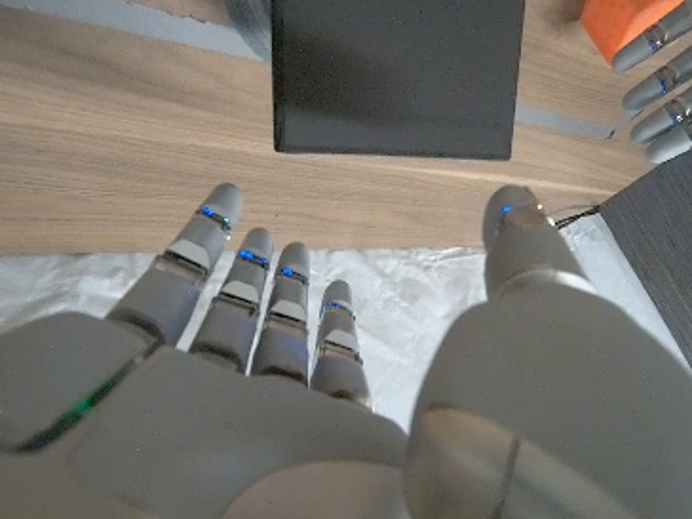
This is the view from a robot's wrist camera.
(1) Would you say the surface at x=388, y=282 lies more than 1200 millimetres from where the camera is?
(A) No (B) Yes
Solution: A
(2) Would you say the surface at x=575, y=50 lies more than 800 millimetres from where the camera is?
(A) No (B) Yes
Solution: A
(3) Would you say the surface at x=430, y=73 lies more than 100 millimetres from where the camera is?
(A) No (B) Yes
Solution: B
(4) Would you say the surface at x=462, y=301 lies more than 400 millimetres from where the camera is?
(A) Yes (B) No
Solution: A
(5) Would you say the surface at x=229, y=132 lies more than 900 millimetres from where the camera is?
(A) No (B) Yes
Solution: A
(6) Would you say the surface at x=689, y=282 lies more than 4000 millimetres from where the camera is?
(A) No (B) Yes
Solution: A
